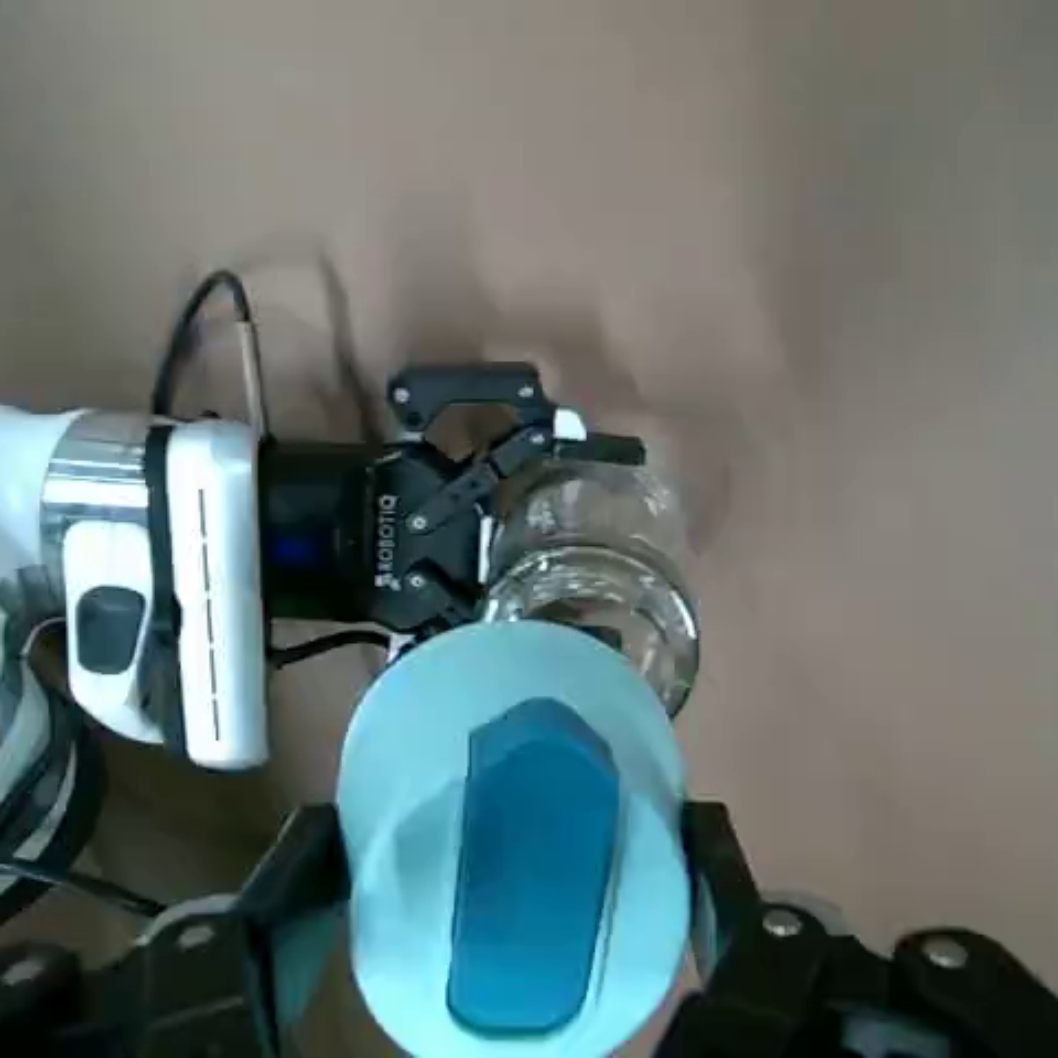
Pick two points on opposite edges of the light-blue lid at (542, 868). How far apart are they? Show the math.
True size ≈ 2.1 cm
Opposite edges: (459, 861), (611, 875)
Size in the image = √((611 - 459)² + (875 - 861)²) = 153 px
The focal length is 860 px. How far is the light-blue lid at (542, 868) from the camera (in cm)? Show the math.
Distance from the camera = focal length · true size / size in the image = 860 · 2.1 / 153 = 11.8 cm
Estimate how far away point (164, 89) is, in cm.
35.7
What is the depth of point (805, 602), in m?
0.397
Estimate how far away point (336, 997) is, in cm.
46.3
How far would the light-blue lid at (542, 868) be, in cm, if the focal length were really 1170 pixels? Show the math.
Distance from the camera = focal length · true size / size in the image = 1170 · 2.1 / 153 = 16.1 cm
